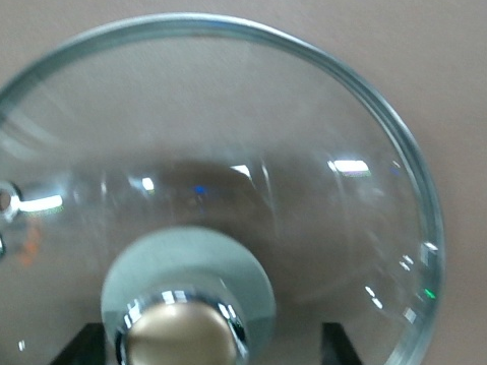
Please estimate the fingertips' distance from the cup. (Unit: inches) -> no cup in this image
